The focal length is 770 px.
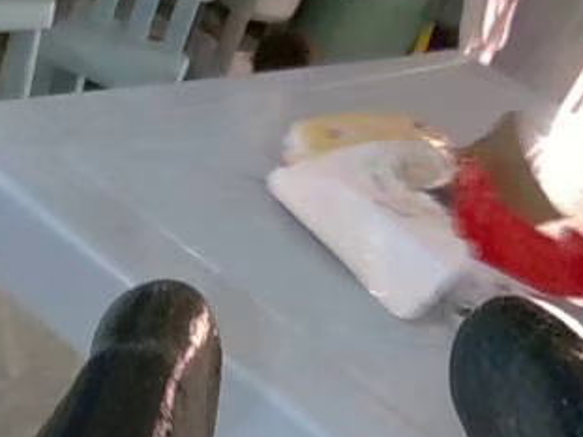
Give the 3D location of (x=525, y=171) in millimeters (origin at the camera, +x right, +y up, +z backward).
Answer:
(140, 28, -457)

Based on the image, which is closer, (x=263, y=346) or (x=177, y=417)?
(x=177, y=417)

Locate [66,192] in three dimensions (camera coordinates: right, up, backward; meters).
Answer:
(-0.086, 0.010, -0.289)

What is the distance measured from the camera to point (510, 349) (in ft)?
0.28

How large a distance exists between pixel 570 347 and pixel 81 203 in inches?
9.25

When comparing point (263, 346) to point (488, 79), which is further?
point (488, 79)

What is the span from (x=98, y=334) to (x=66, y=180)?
218 mm

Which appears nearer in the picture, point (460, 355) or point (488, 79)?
point (460, 355)

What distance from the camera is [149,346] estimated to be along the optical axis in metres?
0.08

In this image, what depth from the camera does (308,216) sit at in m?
0.33

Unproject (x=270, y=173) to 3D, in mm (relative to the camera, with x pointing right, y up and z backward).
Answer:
(-10, 22, -378)

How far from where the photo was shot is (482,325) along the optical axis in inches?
3.83

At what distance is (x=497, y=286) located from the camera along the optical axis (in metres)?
0.35

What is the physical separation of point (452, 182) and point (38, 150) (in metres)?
0.20

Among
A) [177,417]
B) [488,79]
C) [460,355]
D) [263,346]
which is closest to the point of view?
[177,417]

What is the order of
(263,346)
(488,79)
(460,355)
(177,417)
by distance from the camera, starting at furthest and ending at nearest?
(488,79) > (263,346) > (460,355) > (177,417)

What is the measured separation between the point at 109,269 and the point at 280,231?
3.66 inches

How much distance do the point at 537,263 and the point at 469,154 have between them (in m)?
0.13

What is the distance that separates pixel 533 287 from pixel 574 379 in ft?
0.99

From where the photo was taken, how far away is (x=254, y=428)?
0.789ft

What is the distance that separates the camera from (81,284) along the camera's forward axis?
0.26m

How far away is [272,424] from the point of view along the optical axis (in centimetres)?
23.8

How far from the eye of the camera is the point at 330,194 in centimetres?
33.7
